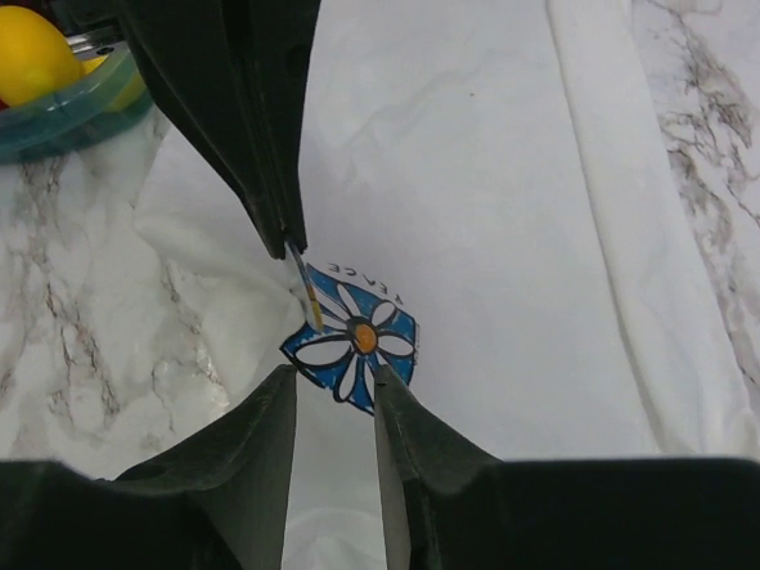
The garment seen at [461, 273] is fixed in place. Closer to the camera or farther from it: which way does the logo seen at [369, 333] have to go to reach it?
Answer: farther
If I nudge the gripper to the left, will it move away from the logo?
Answer: yes
The garment seen at [461, 273] left or right of gripper?
Answer: right
